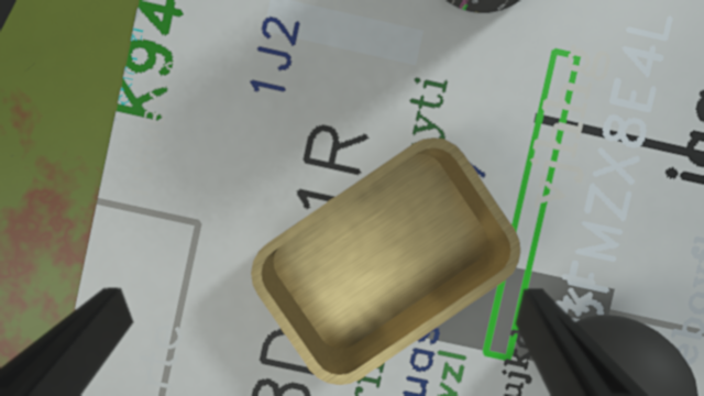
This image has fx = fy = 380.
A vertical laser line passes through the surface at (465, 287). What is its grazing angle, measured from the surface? ~1 deg
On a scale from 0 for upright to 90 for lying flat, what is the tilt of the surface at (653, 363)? ~53 deg
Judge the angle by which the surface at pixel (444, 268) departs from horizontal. ~0 deg
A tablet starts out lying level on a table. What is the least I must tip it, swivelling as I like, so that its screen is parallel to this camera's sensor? ~1 deg
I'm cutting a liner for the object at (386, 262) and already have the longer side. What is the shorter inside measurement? ~2.6 in
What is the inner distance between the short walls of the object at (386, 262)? ~4.1 in
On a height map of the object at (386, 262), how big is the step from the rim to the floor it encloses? ~1.1 in
